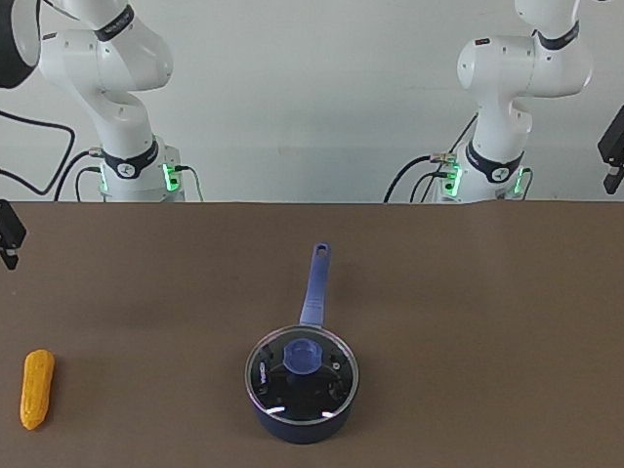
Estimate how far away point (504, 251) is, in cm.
116.5
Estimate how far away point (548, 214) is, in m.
1.218
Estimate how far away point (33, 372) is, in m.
0.953
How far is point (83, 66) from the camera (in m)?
1.106
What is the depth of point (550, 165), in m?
2.000
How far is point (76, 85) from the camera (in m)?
1.136
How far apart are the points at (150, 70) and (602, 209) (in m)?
0.940
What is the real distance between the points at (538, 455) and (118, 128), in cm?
99.1
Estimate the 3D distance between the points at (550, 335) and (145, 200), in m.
0.903
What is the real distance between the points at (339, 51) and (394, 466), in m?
1.215
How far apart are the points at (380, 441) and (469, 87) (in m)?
0.705
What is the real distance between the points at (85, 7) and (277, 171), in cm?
103.1
